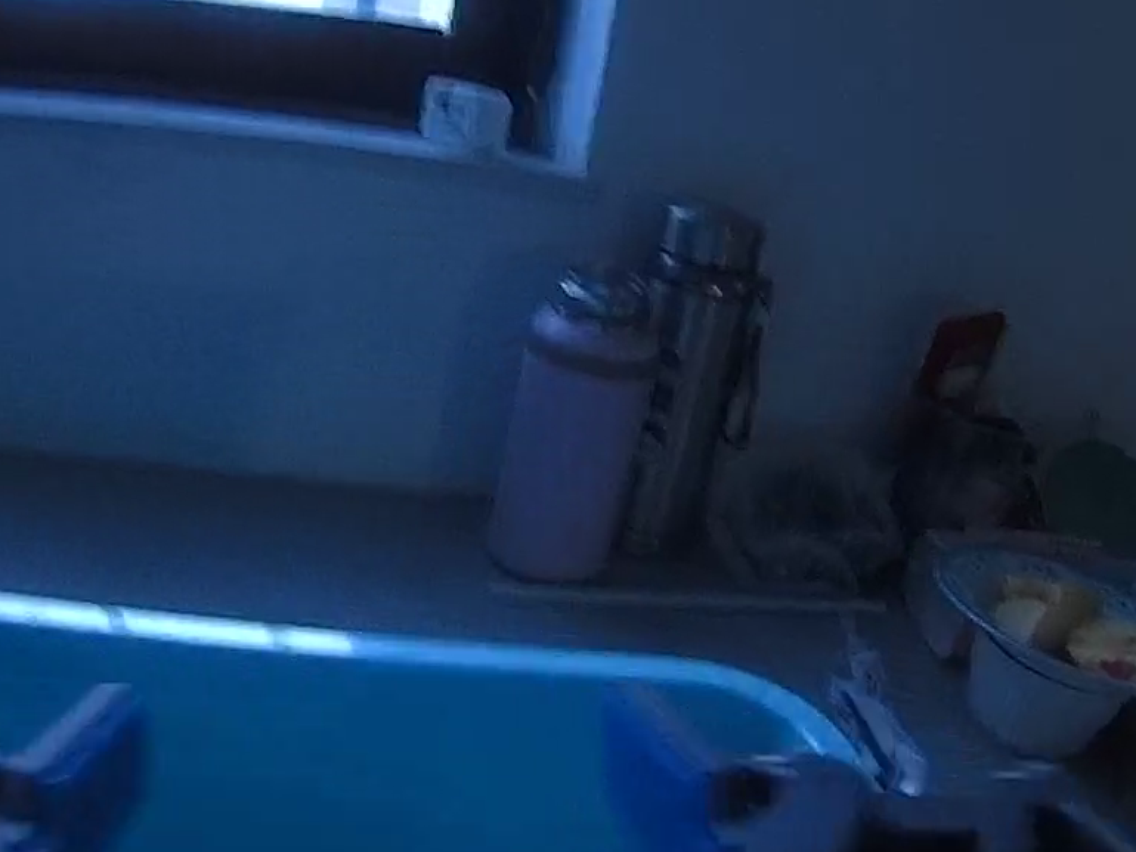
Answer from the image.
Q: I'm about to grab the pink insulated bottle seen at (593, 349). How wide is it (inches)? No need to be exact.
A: roughly 3 inches
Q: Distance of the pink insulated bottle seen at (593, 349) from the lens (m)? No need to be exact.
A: roughly 0.59 meters
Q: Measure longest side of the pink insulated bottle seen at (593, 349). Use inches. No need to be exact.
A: roughly 7 inches
